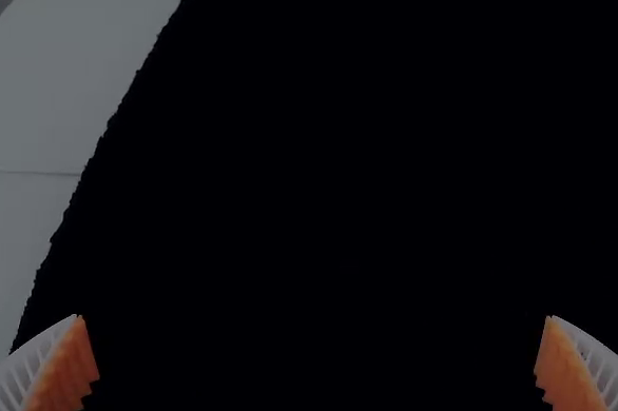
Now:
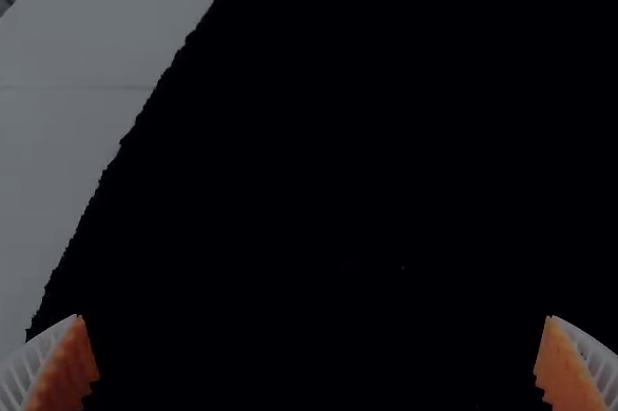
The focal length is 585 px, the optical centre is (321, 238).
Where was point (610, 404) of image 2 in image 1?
on the gripper
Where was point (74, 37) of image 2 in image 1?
[9, 118]
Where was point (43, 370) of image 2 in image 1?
on the gripper
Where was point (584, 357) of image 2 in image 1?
on the gripper
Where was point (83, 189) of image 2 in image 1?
[23, 284]
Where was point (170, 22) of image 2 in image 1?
[97, 102]
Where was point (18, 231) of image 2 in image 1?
out of view
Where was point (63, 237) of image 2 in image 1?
[8, 333]
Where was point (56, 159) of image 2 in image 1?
out of view
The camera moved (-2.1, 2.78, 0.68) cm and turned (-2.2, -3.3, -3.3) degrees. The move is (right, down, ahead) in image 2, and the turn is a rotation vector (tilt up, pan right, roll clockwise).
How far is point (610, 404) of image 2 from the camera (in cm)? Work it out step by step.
In image 1: it moves with the camera, so can't triangulate
Depth by eye ≈ 9.3 cm
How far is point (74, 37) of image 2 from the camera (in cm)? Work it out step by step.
In image 1: (9, 118)
Lens distortion: too large to triangulate
Depth by eye ≈ 32.8 cm
